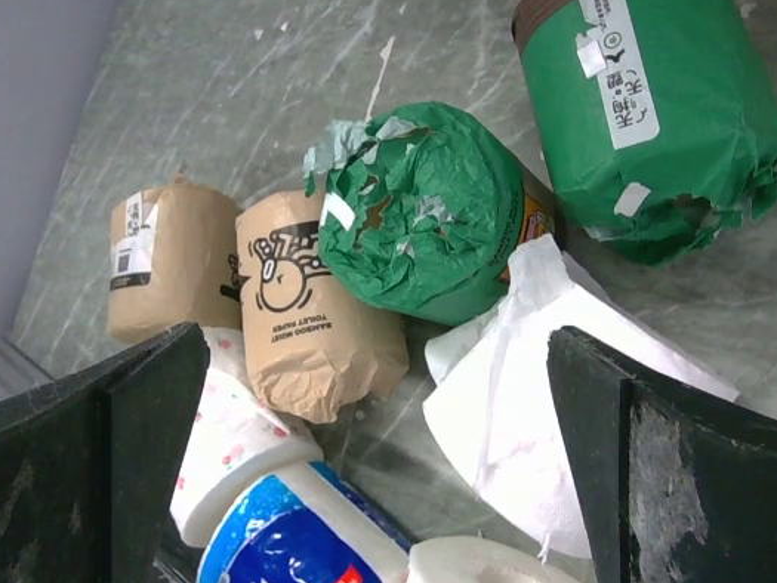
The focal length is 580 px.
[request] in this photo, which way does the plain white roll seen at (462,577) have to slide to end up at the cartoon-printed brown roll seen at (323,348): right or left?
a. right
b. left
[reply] b.
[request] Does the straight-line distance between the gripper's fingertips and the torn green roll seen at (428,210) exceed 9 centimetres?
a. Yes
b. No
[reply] a.
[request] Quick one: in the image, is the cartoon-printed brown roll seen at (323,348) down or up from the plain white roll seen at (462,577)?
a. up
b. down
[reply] a.
